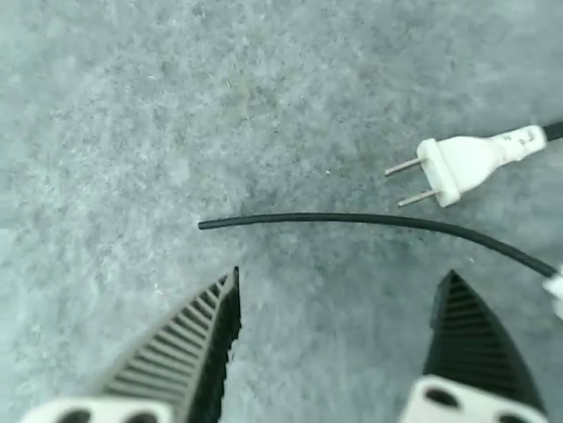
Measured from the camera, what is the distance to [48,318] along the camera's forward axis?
17.4 centimetres

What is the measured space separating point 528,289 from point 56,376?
0.19 metres

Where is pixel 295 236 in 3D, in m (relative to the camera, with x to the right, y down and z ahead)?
(0.006, 0.008, 0.149)

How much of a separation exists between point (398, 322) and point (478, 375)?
6.0 centimetres

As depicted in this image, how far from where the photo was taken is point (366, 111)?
0.475ft

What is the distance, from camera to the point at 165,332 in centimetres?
9.5

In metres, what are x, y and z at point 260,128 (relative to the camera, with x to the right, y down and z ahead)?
(-0.007, -0.033, 0.154)

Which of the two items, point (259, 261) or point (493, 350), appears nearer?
point (493, 350)

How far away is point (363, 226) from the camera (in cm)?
14.3

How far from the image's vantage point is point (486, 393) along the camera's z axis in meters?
0.07

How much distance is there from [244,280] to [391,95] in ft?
0.29

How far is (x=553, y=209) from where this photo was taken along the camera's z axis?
0.13m

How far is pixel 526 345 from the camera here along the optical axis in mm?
130

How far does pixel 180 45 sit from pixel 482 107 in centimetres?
11.7

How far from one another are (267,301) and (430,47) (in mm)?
109

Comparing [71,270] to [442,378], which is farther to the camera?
[71,270]

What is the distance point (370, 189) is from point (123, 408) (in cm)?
10.5

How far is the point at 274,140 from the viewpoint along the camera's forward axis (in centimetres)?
15.2

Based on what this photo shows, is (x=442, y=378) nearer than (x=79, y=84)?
Yes

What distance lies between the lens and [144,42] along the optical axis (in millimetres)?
167

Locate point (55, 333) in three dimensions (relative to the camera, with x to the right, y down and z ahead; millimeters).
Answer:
(-97, 52, 173)
